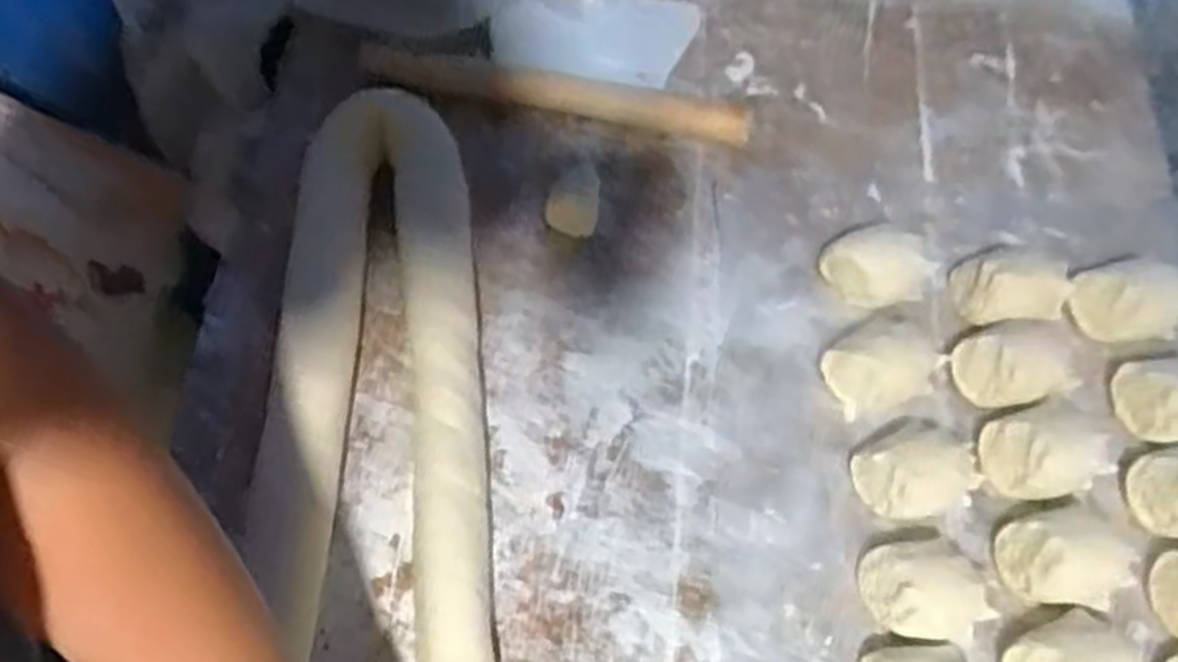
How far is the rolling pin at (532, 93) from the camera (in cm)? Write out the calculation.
Edge pixels: (360, 58), (751, 128)
Actual size ≈ 27.5 cm
Apparent size = sqrt((751 - 360)^2 + (128 - 58)^2) = 397 px
Focal length ≈ 1010 px
Depth = focal length * actual size / apparent size = 1010 * 27.5 / 397 = 70.0 cm
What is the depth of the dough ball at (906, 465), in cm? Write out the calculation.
Edge pixels: (849, 472), (976, 472)
Actual size ≈ 7.0 cm
Apparent size = 976 - 849 = 127 px
Depth = focal length * actual size / apparent size = 1010 * 7.0 / 127 = 55.7 cm
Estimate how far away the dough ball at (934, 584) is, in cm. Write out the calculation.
Edge pixels: (858, 590), (987, 590)
Actual size ≈ 6.7 cm
Apparent size = 987 - 858 = 129 px
Depth = focal length * actual size / apparent size = 1010 * 6.7 / 129 = 52.5 cm
